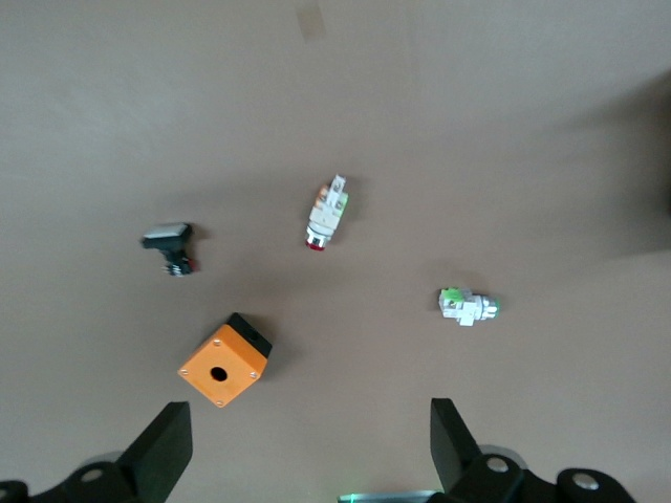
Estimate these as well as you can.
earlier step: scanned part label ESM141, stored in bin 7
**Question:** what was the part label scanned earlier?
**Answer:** the part label scanned earlier was ESM141.

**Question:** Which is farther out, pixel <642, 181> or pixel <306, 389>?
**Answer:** pixel <306, 389>

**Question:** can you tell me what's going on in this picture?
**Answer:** a gripper with two black fingers is above a plain grey surface with an orange and black box and three small switch-like parts spread out on it.

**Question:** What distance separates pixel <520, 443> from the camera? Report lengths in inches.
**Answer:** 22.1 in

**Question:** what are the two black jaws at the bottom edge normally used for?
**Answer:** they're used for gripping and picking things up.

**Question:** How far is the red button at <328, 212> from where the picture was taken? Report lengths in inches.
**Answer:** 16.9 in

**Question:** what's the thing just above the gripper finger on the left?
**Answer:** an orange and black box with a hole

